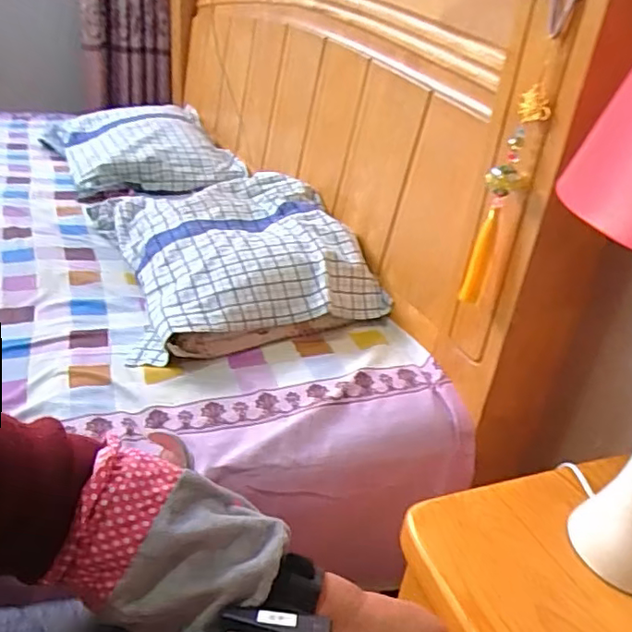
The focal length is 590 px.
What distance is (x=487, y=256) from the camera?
2.287ft

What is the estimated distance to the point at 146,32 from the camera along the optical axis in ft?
6.850

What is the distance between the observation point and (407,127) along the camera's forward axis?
912 mm

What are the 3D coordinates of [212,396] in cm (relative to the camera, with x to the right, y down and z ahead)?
(-13.4, 10.4, 76.2)

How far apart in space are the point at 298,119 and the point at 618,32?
96.6 centimetres

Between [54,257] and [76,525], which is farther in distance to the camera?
[54,257]

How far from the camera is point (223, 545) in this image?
1.284 feet

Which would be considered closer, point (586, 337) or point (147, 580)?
point (147, 580)

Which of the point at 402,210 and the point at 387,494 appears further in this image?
the point at 402,210

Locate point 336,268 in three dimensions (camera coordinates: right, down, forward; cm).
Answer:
(3.3, -7.5, 92.9)

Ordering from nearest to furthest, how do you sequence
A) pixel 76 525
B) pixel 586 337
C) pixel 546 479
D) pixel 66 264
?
pixel 76 525 < pixel 546 479 < pixel 586 337 < pixel 66 264

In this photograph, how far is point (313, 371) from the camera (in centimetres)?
81.0

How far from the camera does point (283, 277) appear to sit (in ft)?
2.893

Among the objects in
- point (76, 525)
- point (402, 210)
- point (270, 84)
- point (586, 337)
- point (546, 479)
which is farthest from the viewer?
point (270, 84)

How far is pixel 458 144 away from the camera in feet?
2.624

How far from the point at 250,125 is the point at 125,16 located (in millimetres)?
807

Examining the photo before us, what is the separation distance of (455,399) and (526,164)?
33.0cm

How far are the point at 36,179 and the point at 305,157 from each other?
2.124 feet

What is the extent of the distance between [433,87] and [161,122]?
2.958ft

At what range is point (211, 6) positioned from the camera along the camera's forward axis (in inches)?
62.89

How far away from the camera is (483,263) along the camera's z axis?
27.57 inches

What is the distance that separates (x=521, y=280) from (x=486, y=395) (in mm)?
168

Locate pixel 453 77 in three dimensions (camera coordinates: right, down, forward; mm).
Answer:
(192, -333, 825)
